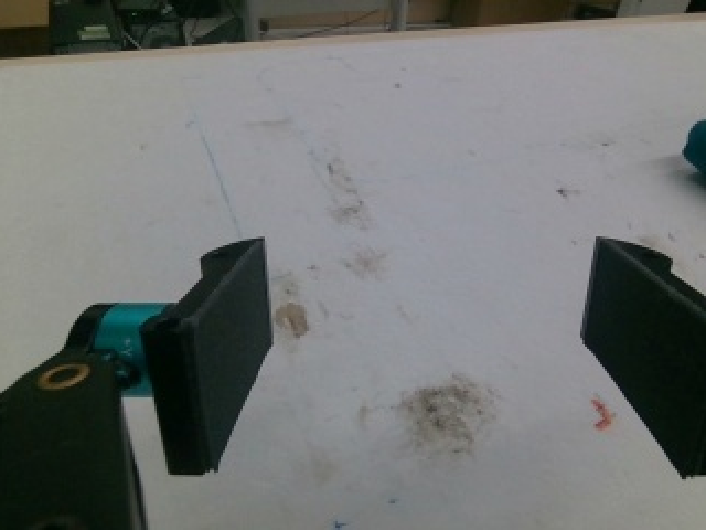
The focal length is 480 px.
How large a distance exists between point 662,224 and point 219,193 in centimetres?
22.8

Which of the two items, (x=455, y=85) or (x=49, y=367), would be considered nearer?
(x=49, y=367)

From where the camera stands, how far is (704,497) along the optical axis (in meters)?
0.14

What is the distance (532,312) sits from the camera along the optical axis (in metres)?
0.19

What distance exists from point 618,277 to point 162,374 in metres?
0.08

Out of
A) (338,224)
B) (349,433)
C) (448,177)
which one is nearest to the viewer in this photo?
(349,433)

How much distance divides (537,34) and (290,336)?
0.43 m

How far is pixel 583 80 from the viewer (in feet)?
1.25

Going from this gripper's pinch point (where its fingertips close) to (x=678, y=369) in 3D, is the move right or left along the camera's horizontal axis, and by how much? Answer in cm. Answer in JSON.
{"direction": "right", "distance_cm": 3.6}

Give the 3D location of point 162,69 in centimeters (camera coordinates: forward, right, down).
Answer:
(34.8, -13.5, -13.9)

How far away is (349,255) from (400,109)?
0.15 metres

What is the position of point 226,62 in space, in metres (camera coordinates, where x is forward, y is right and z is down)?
(0.361, -0.093, -0.150)

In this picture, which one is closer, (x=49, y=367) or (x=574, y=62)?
(x=49, y=367)

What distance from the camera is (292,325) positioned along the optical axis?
0.18 metres

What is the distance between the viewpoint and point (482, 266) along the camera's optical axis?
0.21 metres

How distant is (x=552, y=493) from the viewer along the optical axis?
0.450 feet

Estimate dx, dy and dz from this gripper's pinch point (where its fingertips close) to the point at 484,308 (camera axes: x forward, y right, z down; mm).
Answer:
(78, 36, 10)

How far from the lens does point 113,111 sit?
0.982 ft

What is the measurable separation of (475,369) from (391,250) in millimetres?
69

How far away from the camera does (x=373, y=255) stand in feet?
0.69

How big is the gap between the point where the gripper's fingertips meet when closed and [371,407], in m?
0.06

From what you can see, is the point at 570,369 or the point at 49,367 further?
the point at 570,369

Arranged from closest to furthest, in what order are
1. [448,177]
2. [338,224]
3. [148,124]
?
[338,224] < [448,177] < [148,124]

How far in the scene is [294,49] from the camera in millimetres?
389

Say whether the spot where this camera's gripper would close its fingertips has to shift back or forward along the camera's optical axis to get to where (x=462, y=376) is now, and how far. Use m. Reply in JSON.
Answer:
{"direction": "forward", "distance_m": 0.054}

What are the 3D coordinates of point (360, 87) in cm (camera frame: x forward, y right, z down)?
(34.4, 0.6, -12.8)
